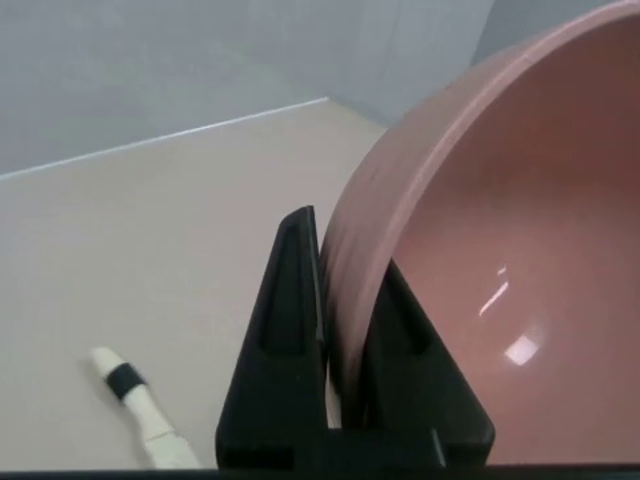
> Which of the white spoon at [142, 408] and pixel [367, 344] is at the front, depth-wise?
pixel [367, 344]
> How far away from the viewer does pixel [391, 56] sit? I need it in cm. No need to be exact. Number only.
98
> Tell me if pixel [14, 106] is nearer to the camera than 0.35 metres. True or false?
false
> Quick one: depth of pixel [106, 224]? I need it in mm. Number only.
493
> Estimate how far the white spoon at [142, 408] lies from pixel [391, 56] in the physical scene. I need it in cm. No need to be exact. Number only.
90
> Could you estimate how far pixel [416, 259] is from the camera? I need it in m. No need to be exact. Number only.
0.15
